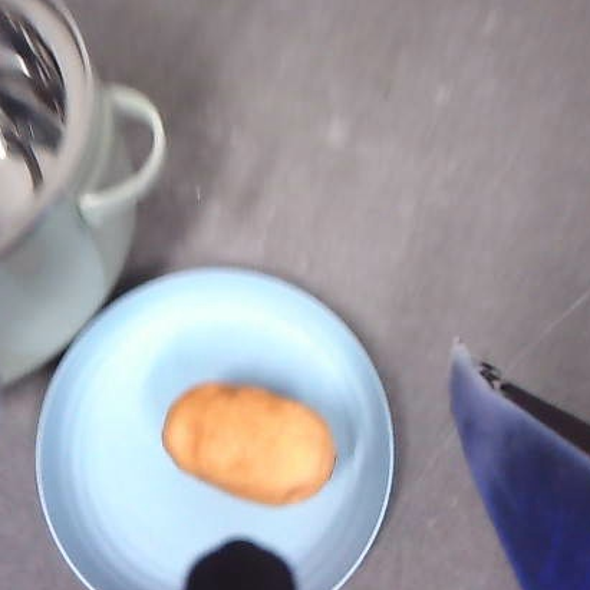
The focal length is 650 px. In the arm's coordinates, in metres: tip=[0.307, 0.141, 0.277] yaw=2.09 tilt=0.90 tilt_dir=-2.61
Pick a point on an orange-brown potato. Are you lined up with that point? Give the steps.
Orange-brown potato: at (251, 441)
Where the gripper would land if it went straight down: (229, 533)
Gap right in the image ≈ 0.012 m
Gap up in the image ≈ 0.037 m
Image right, in the arm's axes = (cos(yaw), sin(yaw)) = (cos(2.09), sin(2.09)) = (-0.496, 0.868)
Image up, in the arm's axes = (-sin(yaw), cos(yaw)) = (-0.868, -0.496)
Move = gap right · image right + gap up · image up = 0.012 · (-0.496, 0.868) + 0.037 · (-0.868, -0.496) = (-0.038, -0.008) m
Goal = tip + move = (0.307, 0.141) + (-0.038, -0.008) = (0.269, 0.133) m
Length of the move = √((-0.038)² + (-0.008)²) = 0.039 m
Lined up (within 0.02 m)? 0.039 ≥ 0.02, so no
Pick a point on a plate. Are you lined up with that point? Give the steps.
Plate: at (129, 520)
Where the gripper would land if it went straight down: (229, 533)
Gap right in the image ≈ -0.055 m
Gap up in the image ≈ 0.006 m
Image right, in the arm's axes = (cos(yaw), sin(yaw)) = (cos(2.09), sin(2.09)) = (-0.496, 0.868)
Image up, in the arm's axes = (-sin(yaw), cos(yaw)) = (-0.868, -0.496)
Move = gap right · image right + gap up · image up = -0.055 · (-0.496, 0.868) + 0.006 · (-0.868, -0.496) = (0.022, -0.051) m
Goal = tip + move = (0.307, 0.141) + (0.022, -0.051) = (0.329, 0.090) m
Length of the move = √(0.022² + (-0.051)²) = 0.056 m
Lined up (within 0.02 m)? 0.056 ≥ 0.02, so no
